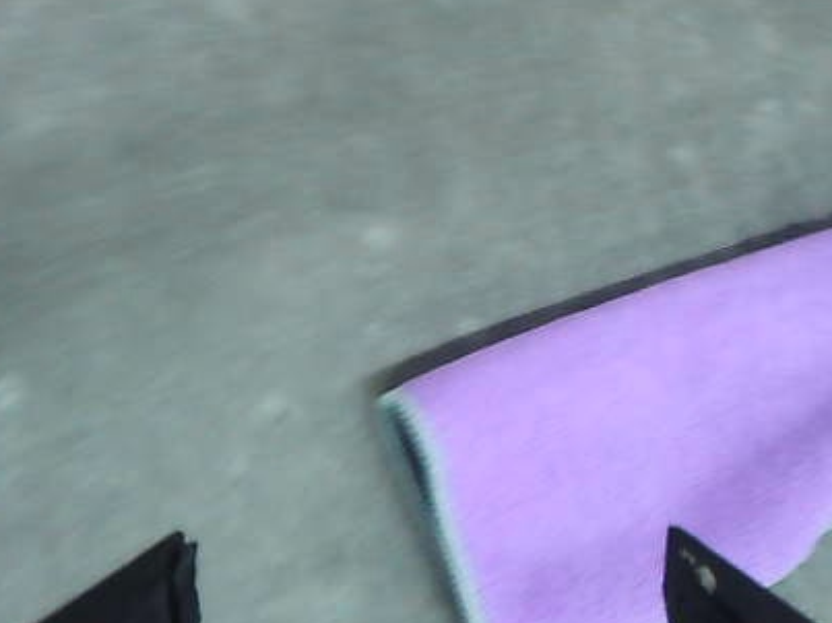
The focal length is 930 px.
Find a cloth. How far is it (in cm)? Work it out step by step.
Pixel: (808, 384)
Opposite edges: (657, 284), (773, 580)
Size in pixels = sqrt((773 - 657)^2 + (580 - 284)^2) = 318 px
True size ≈ 11.5 cm
Distance = focal length * true size / size in pixels = 930 * 11.5 / 318 = 33.6 cm
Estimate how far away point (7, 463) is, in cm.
27.5
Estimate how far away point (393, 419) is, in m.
0.311
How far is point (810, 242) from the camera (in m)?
0.367
